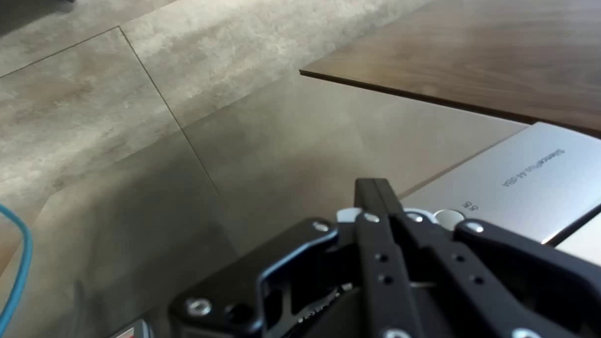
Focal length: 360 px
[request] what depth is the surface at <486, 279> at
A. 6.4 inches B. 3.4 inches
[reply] B. 3.4 inches
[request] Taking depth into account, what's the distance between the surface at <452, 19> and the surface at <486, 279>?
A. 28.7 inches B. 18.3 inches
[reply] A. 28.7 inches
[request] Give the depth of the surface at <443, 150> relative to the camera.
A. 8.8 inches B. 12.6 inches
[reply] B. 12.6 inches
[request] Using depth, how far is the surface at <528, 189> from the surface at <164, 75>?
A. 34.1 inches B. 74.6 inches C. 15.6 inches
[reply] A. 34.1 inches
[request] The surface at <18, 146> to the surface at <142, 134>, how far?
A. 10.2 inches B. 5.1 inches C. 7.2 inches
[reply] A. 10.2 inches
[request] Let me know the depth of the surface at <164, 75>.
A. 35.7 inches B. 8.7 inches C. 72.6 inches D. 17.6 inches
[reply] A. 35.7 inches
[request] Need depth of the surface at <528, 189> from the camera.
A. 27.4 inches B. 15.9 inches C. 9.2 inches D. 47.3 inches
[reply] C. 9.2 inches
